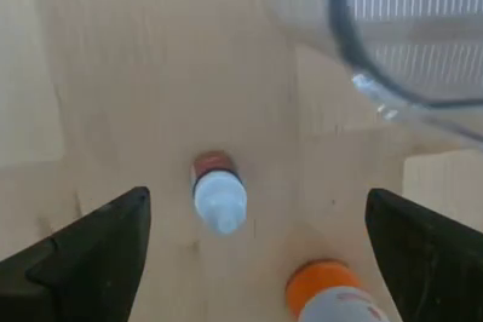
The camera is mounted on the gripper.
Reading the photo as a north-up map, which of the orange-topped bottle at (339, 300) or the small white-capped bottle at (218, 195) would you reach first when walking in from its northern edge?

The small white-capped bottle.

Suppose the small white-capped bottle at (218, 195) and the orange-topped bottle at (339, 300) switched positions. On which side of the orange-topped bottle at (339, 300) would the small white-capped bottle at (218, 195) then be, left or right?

Right.

